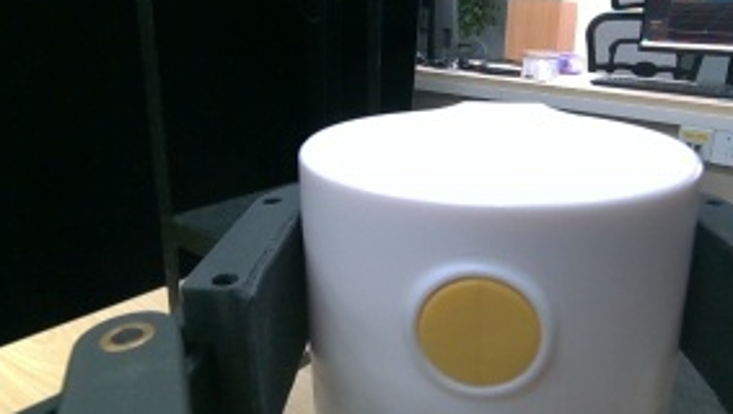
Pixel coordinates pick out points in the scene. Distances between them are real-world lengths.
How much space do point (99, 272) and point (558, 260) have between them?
1.564 m

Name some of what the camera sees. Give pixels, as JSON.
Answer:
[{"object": "white lid", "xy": [501, 159]}]

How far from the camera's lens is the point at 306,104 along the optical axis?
1.811 metres

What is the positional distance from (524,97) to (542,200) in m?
1.687

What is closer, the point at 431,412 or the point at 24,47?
the point at 431,412

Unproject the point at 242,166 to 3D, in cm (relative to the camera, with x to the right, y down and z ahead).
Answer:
(-35.3, -11.9, 170.0)

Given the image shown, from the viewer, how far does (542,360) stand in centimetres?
7.0

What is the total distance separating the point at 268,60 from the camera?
165.9 cm

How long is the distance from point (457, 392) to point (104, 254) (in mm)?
1542

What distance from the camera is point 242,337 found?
3.05 inches

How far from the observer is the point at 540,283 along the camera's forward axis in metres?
0.067

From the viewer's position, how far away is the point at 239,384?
0.079 meters

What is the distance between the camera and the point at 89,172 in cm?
138.6

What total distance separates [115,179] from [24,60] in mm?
329

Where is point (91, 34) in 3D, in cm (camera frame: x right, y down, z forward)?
(-59.3, -37.9, 130.0)

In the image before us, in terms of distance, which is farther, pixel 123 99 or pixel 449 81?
pixel 449 81

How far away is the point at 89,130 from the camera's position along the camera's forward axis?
53.52 inches
